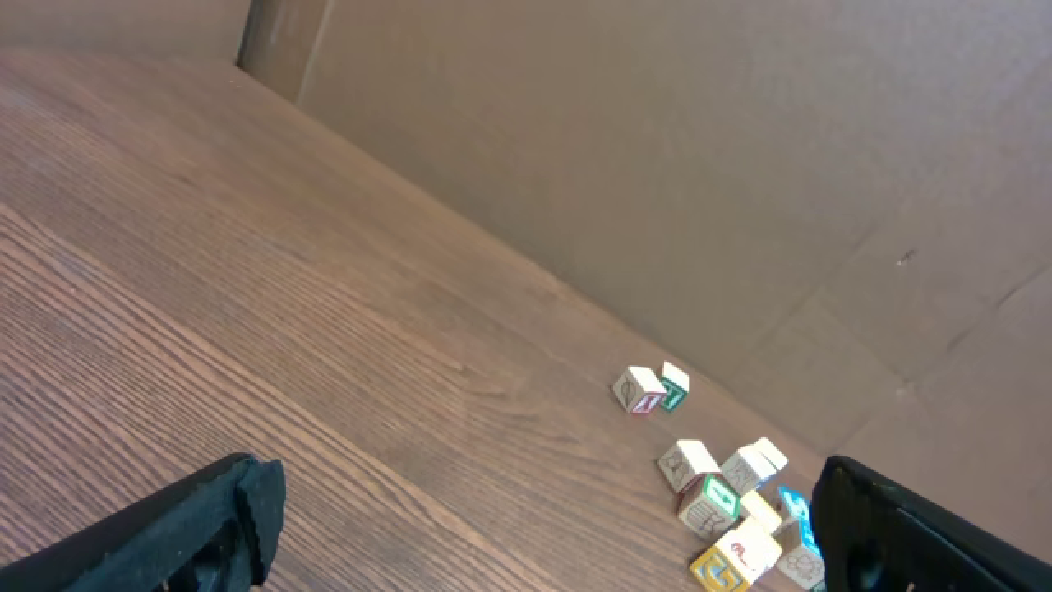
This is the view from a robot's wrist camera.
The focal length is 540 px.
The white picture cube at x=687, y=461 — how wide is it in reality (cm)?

about 3.9cm

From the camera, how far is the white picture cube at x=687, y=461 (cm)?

about 41.1cm

